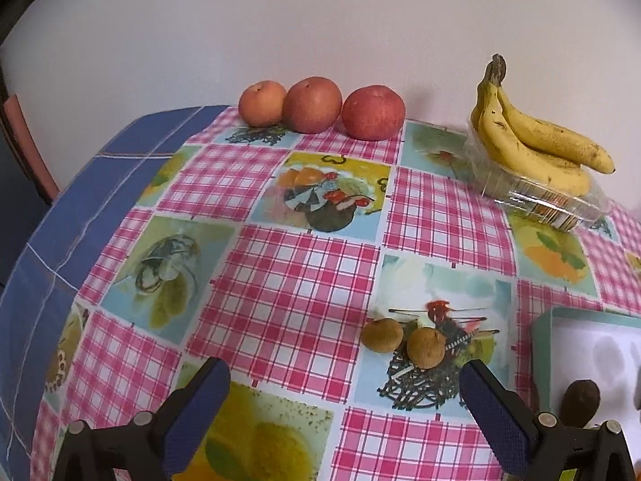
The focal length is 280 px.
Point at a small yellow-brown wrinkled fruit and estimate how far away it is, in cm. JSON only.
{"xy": [381, 336], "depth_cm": 17.4}
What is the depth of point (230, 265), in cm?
21.8
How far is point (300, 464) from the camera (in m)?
0.145
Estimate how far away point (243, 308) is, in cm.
20.0
